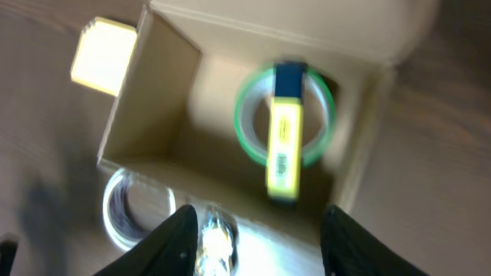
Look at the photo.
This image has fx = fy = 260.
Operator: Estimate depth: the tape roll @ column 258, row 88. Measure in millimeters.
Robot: 235 mm
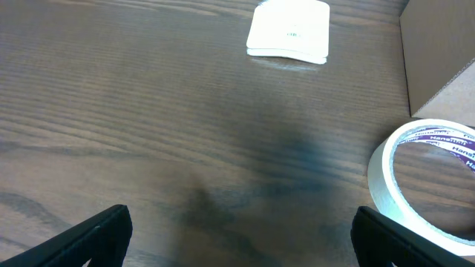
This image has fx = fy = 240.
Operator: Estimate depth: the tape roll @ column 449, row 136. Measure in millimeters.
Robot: 177 mm
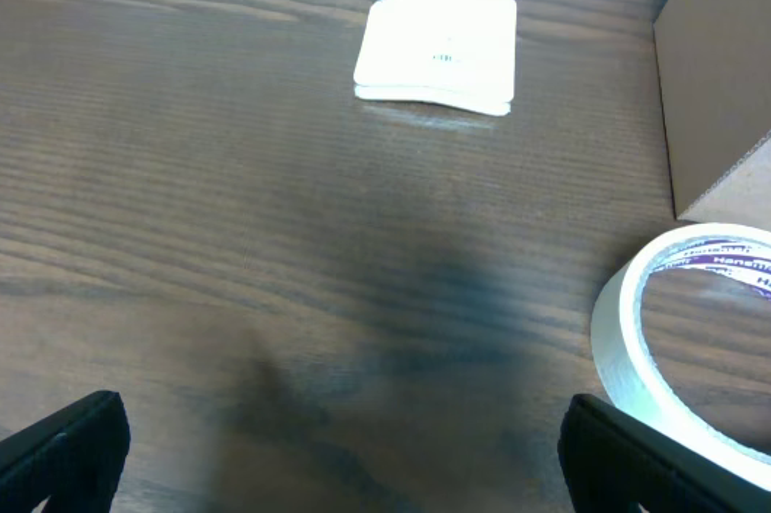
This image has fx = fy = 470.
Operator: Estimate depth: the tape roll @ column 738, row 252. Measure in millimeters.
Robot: 178 mm
